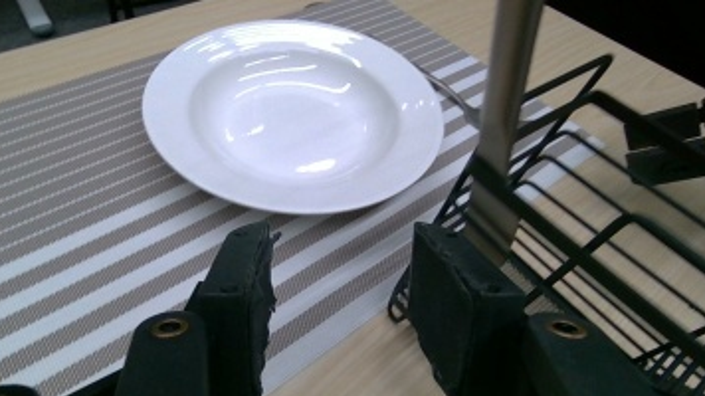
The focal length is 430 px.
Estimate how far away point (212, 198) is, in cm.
28.9
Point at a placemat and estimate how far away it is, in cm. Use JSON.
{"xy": [86, 234], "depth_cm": 26.5}
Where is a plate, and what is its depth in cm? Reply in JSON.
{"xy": [294, 123], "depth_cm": 32.9}
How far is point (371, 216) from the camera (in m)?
0.294
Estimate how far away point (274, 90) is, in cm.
35.0
